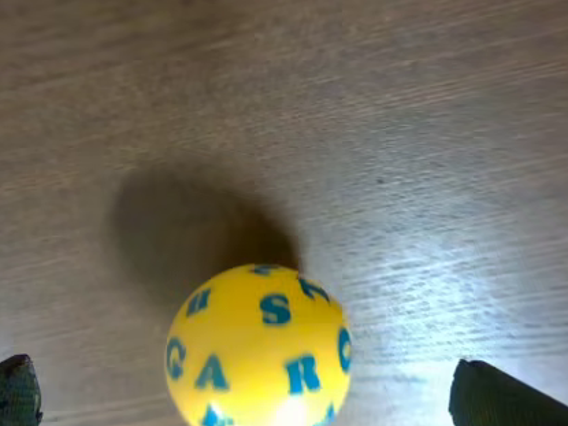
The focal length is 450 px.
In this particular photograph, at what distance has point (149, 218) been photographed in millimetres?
171

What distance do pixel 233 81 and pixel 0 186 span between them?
9.6 centimetres

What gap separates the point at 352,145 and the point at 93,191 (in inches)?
3.90

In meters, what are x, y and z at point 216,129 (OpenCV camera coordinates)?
(-0.025, -0.030, 0.160)

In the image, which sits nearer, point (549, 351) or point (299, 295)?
point (299, 295)

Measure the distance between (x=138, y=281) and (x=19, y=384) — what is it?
0.10 meters

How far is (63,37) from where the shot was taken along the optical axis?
14.2 centimetres

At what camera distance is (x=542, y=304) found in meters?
0.21

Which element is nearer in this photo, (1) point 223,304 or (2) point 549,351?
(1) point 223,304

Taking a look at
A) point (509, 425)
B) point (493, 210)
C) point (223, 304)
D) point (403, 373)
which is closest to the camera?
point (509, 425)

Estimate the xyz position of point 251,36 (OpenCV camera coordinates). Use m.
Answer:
(-0.011, -0.059, 0.149)

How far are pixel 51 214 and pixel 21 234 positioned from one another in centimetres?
1.6

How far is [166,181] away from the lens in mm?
166

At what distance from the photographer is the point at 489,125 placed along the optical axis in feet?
0.56

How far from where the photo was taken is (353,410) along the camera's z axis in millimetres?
223

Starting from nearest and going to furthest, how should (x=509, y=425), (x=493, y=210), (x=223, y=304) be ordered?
(x=509, y=425) → (x=223, y=304) → (x=493, y=210)

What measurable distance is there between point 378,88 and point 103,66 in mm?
96

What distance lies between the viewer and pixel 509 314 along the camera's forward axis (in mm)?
208

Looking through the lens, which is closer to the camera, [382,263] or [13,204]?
[13,204]

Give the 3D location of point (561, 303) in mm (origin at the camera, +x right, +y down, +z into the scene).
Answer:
(125, 41, 209)

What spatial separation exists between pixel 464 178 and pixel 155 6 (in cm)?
13.0

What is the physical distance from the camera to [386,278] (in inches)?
7.62

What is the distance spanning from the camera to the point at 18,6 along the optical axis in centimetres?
13.7
